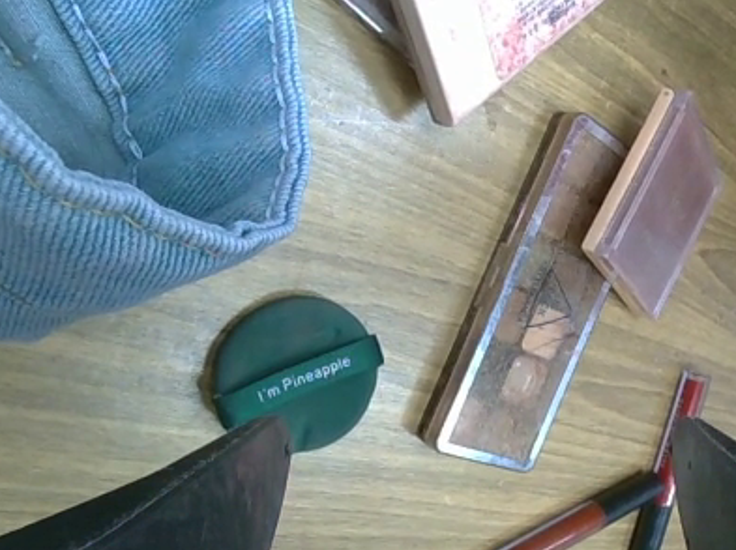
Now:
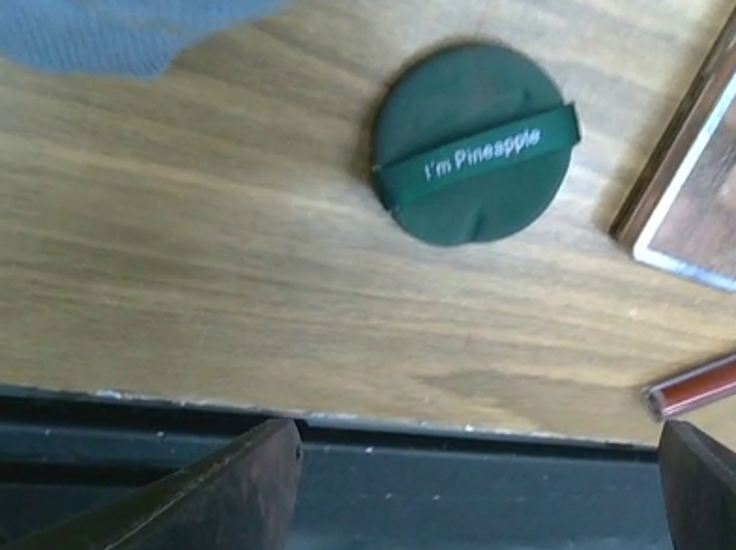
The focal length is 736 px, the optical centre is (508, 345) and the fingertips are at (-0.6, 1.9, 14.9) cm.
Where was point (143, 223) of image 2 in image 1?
[5, 459]
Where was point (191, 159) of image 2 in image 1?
[54, 402]
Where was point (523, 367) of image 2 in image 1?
out of view
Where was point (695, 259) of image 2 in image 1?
[490, 447]
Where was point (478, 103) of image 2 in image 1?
[299, 340]
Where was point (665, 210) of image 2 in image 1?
[459, 410]
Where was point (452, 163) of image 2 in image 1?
[280, 388]
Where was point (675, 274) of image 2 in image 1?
[476, 461]
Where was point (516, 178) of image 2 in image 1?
[334, 395]
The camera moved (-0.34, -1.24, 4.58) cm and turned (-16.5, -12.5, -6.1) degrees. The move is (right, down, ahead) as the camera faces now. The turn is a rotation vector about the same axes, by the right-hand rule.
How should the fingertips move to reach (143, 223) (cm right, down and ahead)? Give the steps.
Same point in image 1: (5, 459)
Lens distortion: small
With the camera's turn undone = (5, 459) rotated by (16.5, 12.5, 6.1) degrees = (213, 204)
Shift in x = 213 - 143 = 70 px
Pixels from centre = 213 - 508 = -295 px
Depth = (focal length · move right - pixels from centre · move ahead) / shift = (736 · (-0.34) - (-295) · 4.58) / 70 = (-250.24 - (-1351.1)) / 70 = 1100.86 / 70 = 15.7 cm
Right of the camera = (x - centre x) · depth / focal length = (143 - 508) · 15.7 / 736 = -7.8 cm
Down from the camera = (y - centre y) · depth / focal length = (223 - 345) · 15.7 / 736 = -2.6 cm
Offset = (right, down, depth) - fingertips = (-7.8, -2.6, 15.7) - (-0.6, 1.9, 14.9) = (-7.2, -4.5, 0.8) cm
Between the fingers? no
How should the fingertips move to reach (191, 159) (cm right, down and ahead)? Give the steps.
Same point in image 1: (54, 402)
Lens distortion: small
With the camera's turn undone = (54, 402) rotated by (16.5, 12.5, 6.1) degrees = (252, 155)
Shift in x = 252 - 191 = 61 px
Pixels from centre = 252 - 508 = -256 px
Depth = (focal length · move right - pixels from centre · move ahead) / shift = (736 · (-0.34) - (-256) · 4.58) / 61 = (-250.24 - (-1172.48)) / 61 = 922.24 / 61 = 15.1 cm
Right of the camera = (x - centre x) · depth / focal length = (191 - 508) · 15.1 / 736 = -6.5 cm
Down from the camera = (y - centre y) · depth / focal length = (159 - 345) · 15.1 / 736 = -3.8 cm
Offset = (right, down, depth) - fingertips = (-6.5, -3.8, 15.1) - (-0.6, 1.9, 14.9) = (-5.9, -5.7, 0.2) cm
Between the fingers? no
